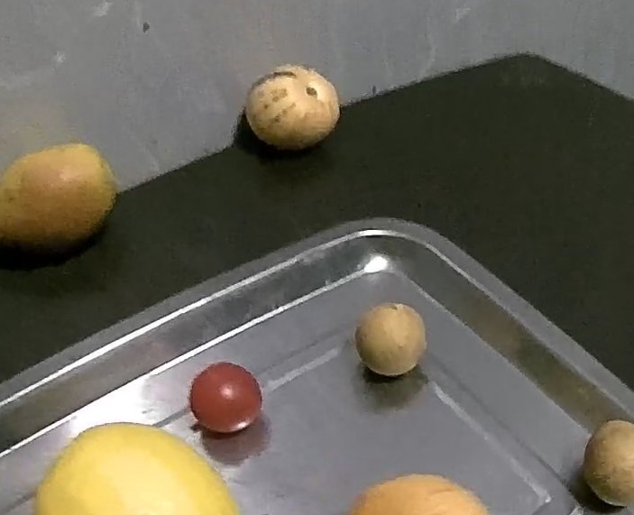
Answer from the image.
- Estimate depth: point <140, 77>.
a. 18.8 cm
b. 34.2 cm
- b. 34.2 cm
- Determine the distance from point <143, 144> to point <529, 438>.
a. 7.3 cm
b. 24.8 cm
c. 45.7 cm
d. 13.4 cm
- b. 24.8 cm
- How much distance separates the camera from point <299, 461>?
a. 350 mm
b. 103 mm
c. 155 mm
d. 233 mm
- d. 233 mm
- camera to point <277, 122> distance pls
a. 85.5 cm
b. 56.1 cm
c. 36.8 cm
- c. 36.8 cm
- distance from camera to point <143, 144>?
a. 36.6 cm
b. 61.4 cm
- a. 36.6 cm
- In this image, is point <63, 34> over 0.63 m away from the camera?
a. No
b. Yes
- a. No
